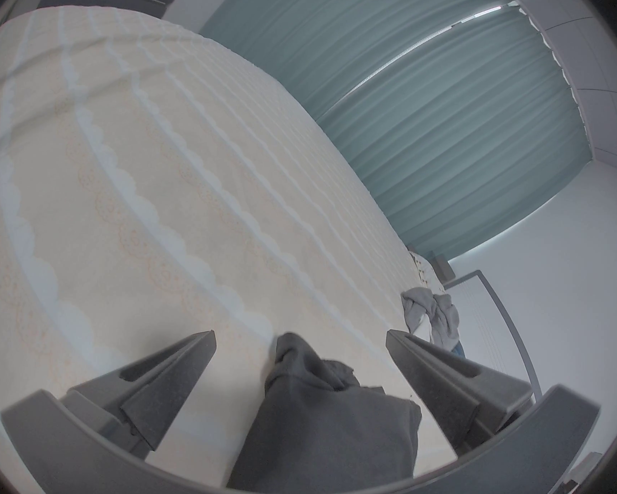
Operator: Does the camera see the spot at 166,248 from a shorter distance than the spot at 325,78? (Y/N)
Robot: Y
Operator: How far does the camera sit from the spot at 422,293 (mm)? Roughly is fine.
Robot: 494 mm
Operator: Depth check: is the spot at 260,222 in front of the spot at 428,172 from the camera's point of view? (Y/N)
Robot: Y
